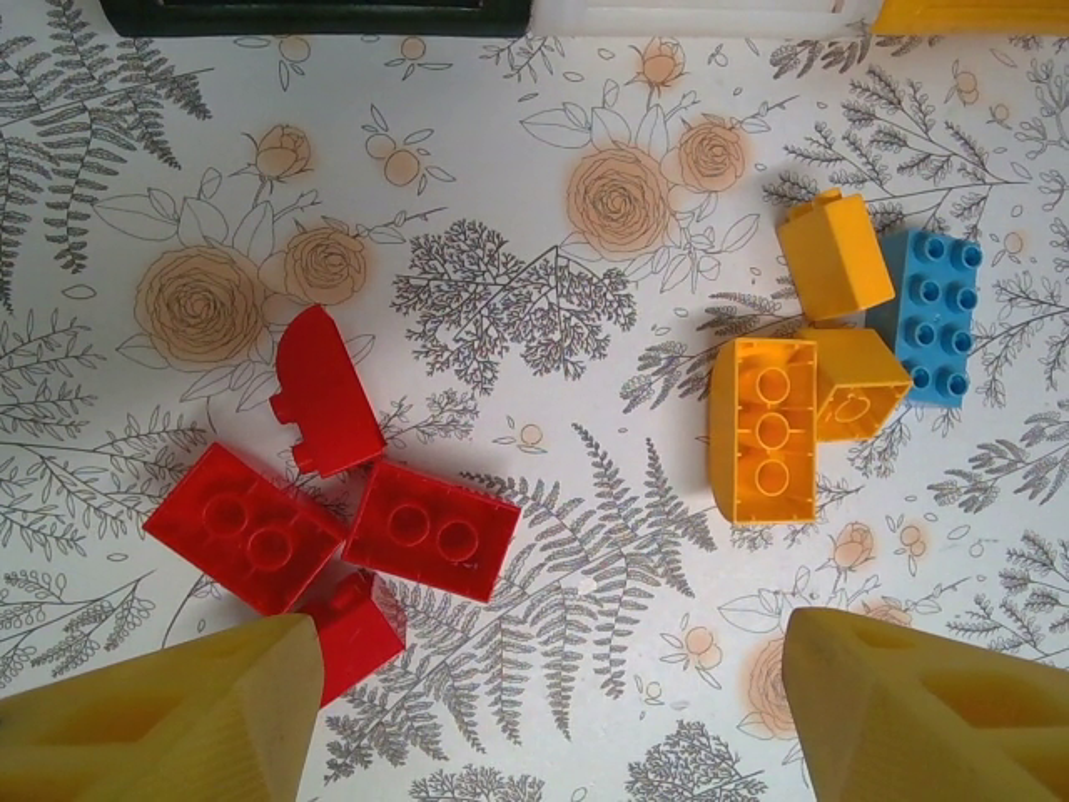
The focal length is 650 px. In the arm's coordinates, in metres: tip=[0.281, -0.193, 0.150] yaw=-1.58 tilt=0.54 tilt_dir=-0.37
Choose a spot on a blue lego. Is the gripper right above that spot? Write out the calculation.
Blue lego: pixel (926, 321)
Going straight down, the gripper lands at: (474, 531)
Error right in the image: about 0.164 m
Error up in the image: about 0.069 m
Image right, in the arm's axes = (cos(yaw), sin(yaw)) = (cos(-1.58), sin(-1.58)) = (-0.009, -1.000)
Image up, in the arm's axes = (-sin(yaw), cos(yaw)) = (1.000, -0.009)
Move = error right * image right + error up * image up = 0.164 * (-0.009, -1.000) + 0.069 * (1.000, -0.009) = (0.068, -0.165) m
Target = tip + move = (0.281, -0.193) + (0.068, -0.165) = (0.349, -0.358) m
Distance to move = sqrt(0.068^2 + (-0.165)^2) = 0.178 m
Lined up (within 0.02 m)? 0.178 >= 0.02, so no
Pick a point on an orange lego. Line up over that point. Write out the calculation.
Orange lego: pixel (762, 385)
Going straight down, the gripper lands at: (474, 531)
Error right in the image: about 0.102 m
Error up in the image: about 0.046 m
Image right, in the arm's axes = (cos(yaw), sin(yaw)) = (cos(-1.58), sin(-1.58)) = (-0.009, -1.000)
Image up, in the arm's axes = (-sin(yaw), cos(yaw)) = (1.000, -0.009)
Move = error right * image right + error up * image up = 0.102 * (-0.009, -1.000) + 0.046 * (1.000, -0.009) = (0.045, -0.102) m
Target = tip + move = (0.281, -0.193) + (0.045, -0.102) = (0.326, -0.295) m
Distance to move = sqrt(0.045^2 + (-0.102)^2) = 0.111 m
Lined up before moving (within 0.02 m)? 0.111 >= 0.02, so no
